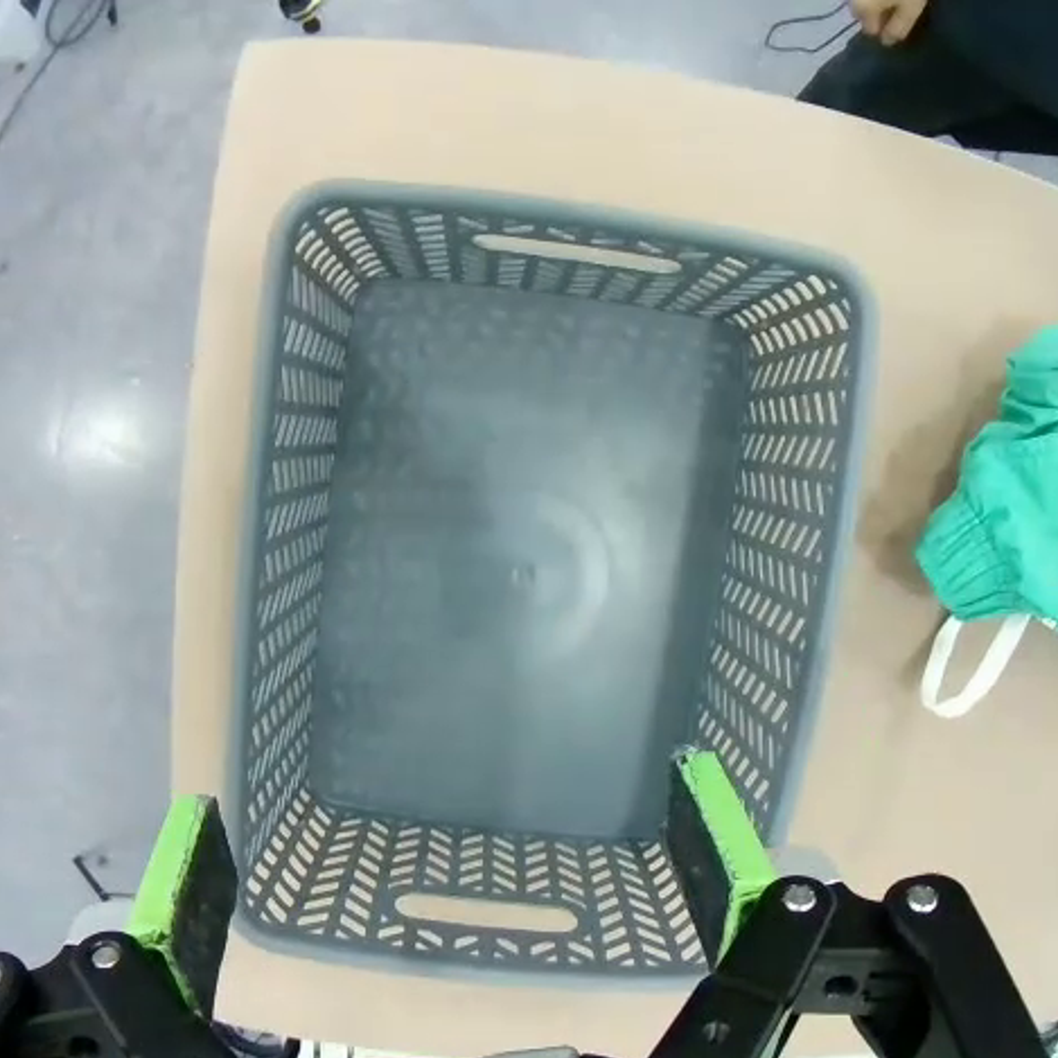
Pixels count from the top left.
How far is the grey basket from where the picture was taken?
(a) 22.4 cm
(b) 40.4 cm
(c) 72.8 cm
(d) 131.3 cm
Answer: (b) 40.4 cm
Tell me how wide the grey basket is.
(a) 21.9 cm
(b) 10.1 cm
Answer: (a) 21.9 cm
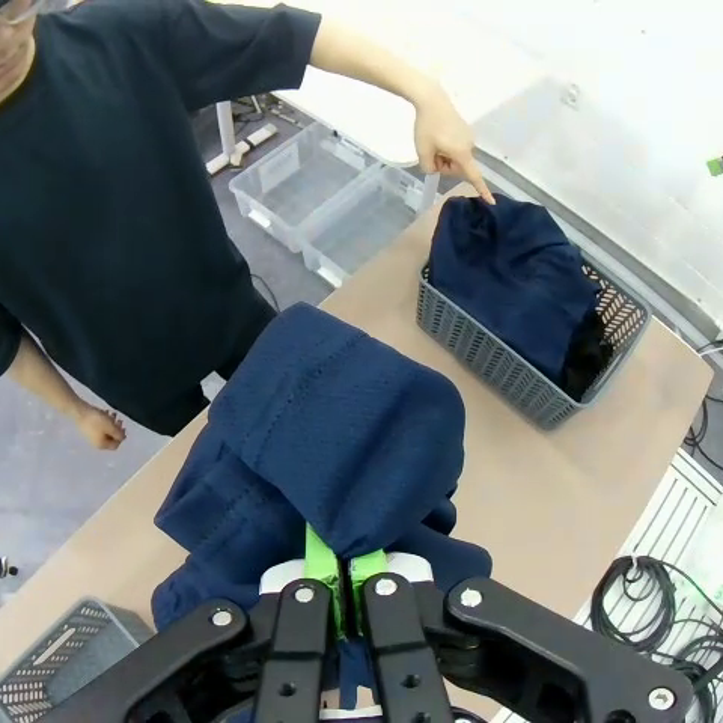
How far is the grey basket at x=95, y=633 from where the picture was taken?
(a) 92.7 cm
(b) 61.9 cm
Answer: (b) 61.9 cm
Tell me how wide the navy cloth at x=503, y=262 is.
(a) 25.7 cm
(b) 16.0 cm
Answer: (a) 25.7 cm
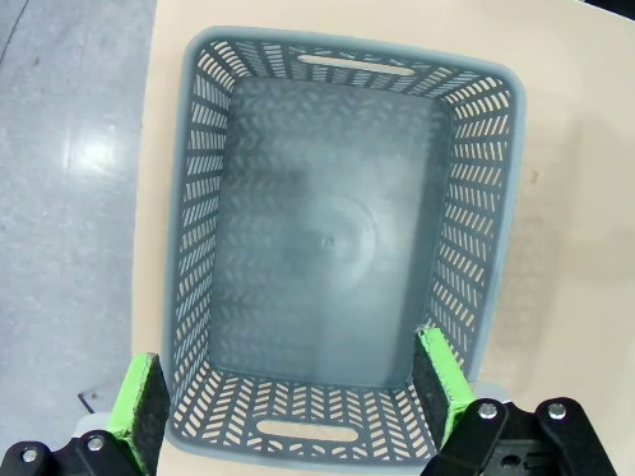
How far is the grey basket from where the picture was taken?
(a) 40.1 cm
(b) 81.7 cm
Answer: (a) 40.1 cm
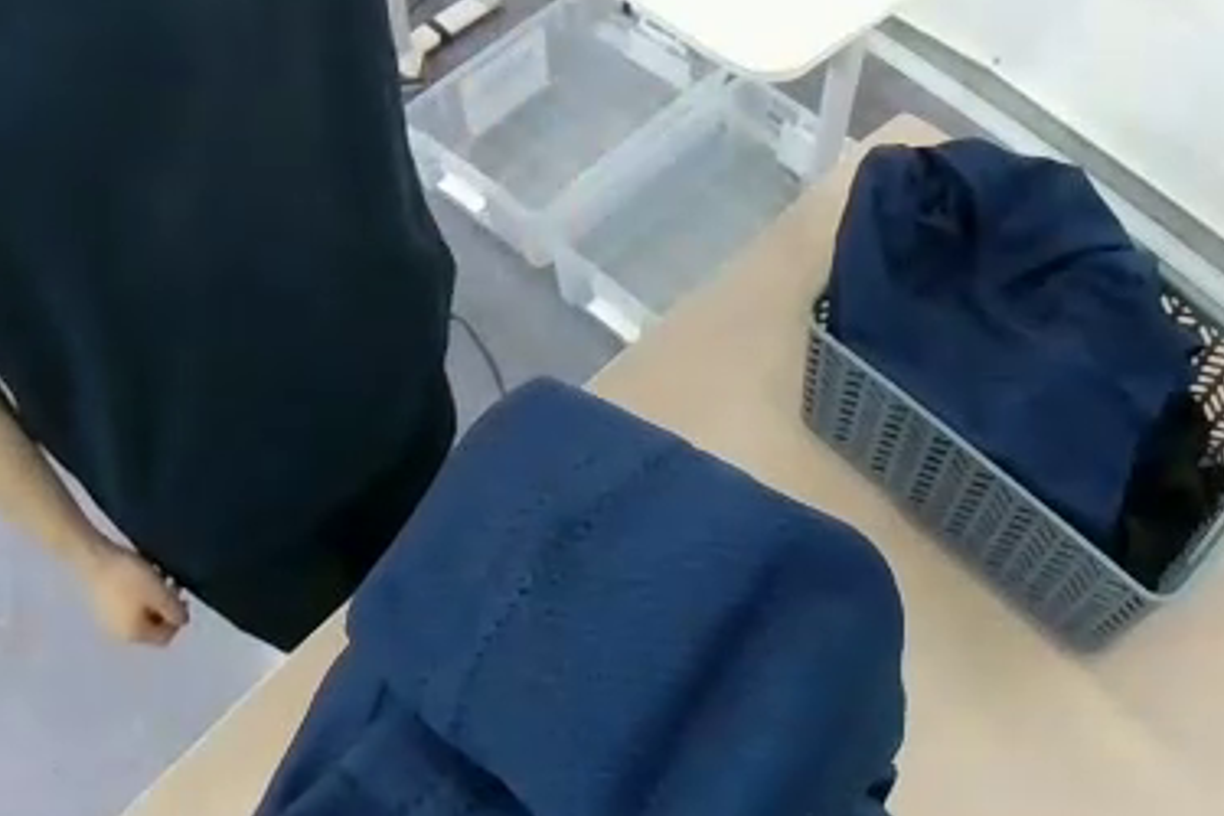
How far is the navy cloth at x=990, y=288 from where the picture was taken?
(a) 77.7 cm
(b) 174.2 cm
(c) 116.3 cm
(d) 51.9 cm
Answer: (a) 77.7 cm
